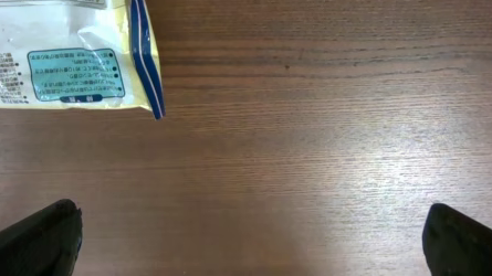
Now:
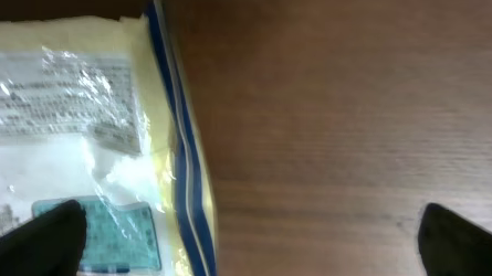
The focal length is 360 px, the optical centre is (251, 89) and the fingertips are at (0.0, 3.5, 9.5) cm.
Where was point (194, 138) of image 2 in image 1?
out of view
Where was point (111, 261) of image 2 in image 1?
[88, 93]
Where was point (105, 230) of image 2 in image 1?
[82, 71]
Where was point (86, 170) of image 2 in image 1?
[66, 25]
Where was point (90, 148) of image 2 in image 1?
[67, 9]
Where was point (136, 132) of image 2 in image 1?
out of view
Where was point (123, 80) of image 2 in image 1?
out of view
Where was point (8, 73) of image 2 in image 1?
out of view
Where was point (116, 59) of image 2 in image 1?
out of view
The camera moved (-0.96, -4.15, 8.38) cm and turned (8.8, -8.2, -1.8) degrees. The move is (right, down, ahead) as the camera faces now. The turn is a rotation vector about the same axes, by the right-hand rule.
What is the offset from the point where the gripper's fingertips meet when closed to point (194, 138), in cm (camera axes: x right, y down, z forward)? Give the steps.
Same point in image 1: out of view, so can't triangulate
Depth ≈ 14.8 cm
Right of the camera = (x - centre x) × depth / focal length = (194 - 251) × 14.8 / 360 = -2.3 cm
Down from the camera = (y - centre y) × depth / focal length = (138 - 89) × 14.8 / 360 = 2.0 cm
From the fingertips = (right, down, depth) - fingertips = (-2.3, 2.0, 14.8) - (0.0, 3.5, 9.5) = (-2.3, -1.5, 5.3) cm
Between the fingers? no
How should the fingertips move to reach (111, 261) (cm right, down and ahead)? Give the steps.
Same point in image 1: (88, 93)
Lens distortion: small
With the camera's turn undone = (88, 93) rotated by (-8.8, 8.2, 1.8) degrees = (144, 143)
Shift in y = 143 - 261 = -118 px
Pixels from centre = 143 - 89 = 54 px
Depth = (focal length × move down - pixels from centre × move ahead) / shift = (360 × (-4.15) - 54 × 8.38) / (-118) = (-1494 - 452.52) / (-118) = -1946.52 / (-118) = 16.5 cm
Right of the camera = (x - centre x) × depth / focal length = (111 - 251) × 16.5 / 360 = -6.4 cm
Down from the camera = (y - centre y) × depth / focal length = (261 - 89) × 16.5 / 360 = 7.9 cm
From the fingertips = (right, down, depth) - fingertips = (-6.4, 7.9, 16.5) - (0.0, 3.5, 9.5) = (-6.4, 4.4, 7.0) cm
Between the fingers? no
